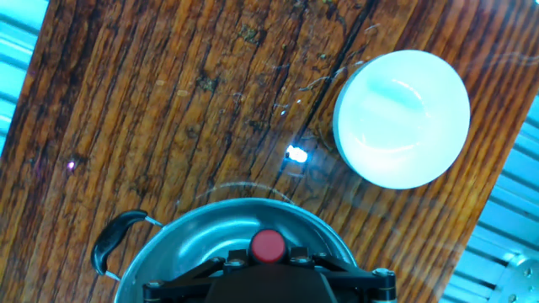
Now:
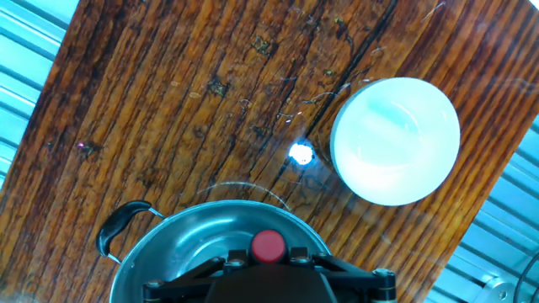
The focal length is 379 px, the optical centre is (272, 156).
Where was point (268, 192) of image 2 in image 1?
[271, 190]
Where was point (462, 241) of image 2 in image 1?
[480, 220]
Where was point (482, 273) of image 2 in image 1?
[504, 252]
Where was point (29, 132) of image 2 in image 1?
[8, 149]
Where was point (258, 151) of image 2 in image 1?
[257, 146]
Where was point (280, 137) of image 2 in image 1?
[279, 129]
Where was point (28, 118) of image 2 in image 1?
[5, 135]
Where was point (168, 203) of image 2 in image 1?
[166, 211]
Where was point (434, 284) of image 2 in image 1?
[455, 269]
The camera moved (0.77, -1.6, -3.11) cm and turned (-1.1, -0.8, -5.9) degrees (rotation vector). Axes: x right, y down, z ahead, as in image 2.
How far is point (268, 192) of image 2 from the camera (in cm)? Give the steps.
In image 1: (271, 190)
Lens distortion: small
Corrected for the turn = (271, 190) rotated by (1.1, 0.8, 5.9) degrees = (273, 183)
Disparity in y = 183 − 192 = -9 px, too small to triangulate
Depth ≈ 51.2 cm
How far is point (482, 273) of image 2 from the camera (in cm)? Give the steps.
In image 1: (504, 252)
Lens distortion: small
Corrected for the turn = (504, 252) rotated by (1.1, 0.8, 5.9) degrees = (499, 269)
Disparity in x = 499 − 482 = 17 px
Pixels from centre = 499 − 272 = 227 px
Depth = (focal length × move right − pixels from centre × move ahead) ÷ disparity = (379 × 0.77 − 227 × (-3.11)) ÷ 17 = (291.83 − (-705.97)) ÷ 17 = 997.8 ÷ 17 = 58.7 cm
